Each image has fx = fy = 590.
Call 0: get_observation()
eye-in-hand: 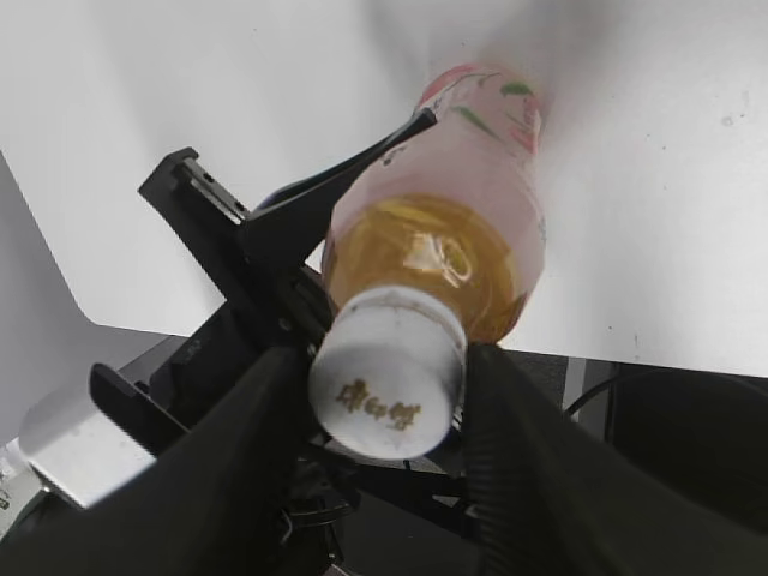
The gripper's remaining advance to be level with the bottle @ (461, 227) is 2.7 cm.
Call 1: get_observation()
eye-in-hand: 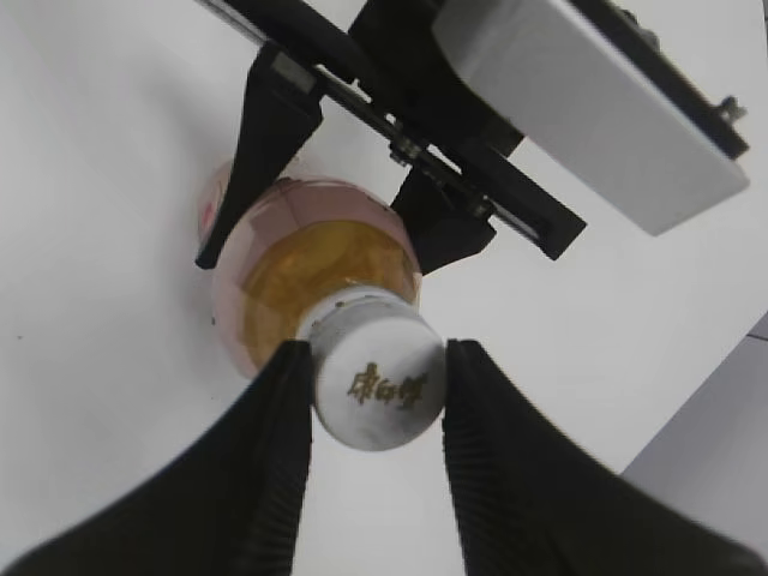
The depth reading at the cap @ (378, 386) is 11.3 cm.
